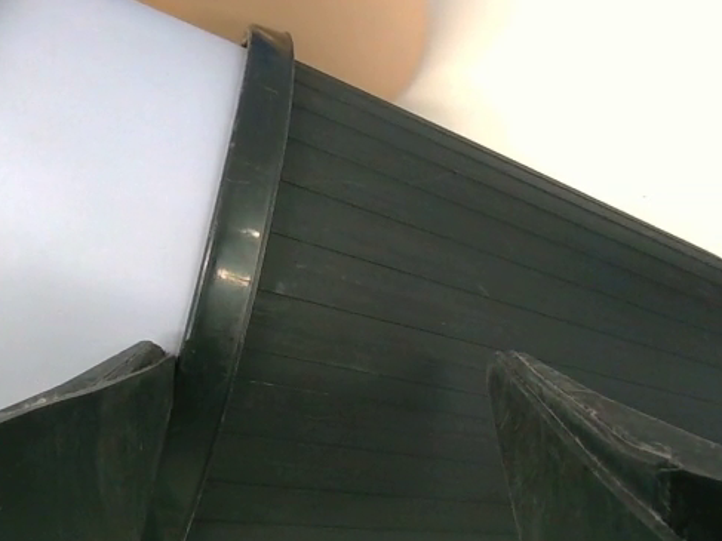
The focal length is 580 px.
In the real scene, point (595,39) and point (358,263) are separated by 39.1 cm, point to point.
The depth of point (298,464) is 17.6 cm.
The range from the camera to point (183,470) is 14.3 cm.
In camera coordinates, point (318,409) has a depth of 17.9 cm.
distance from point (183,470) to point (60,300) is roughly 5.1 cm
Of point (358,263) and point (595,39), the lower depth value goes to point (358,263).
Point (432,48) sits 50.8 cm from the camera.
